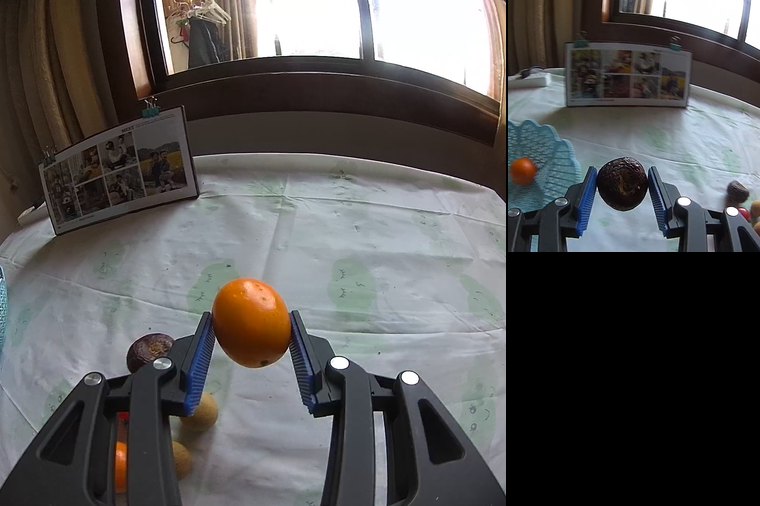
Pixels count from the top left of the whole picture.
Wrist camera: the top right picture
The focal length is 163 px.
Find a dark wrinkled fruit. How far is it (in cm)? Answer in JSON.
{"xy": [622, 184], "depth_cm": 10.2}
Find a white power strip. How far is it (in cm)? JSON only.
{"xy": [523, 81], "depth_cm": 40.6}
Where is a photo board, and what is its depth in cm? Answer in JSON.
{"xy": [628, 78], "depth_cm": 34.3}
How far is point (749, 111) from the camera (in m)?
0.41
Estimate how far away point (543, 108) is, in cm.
33.7
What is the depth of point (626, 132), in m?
0.29
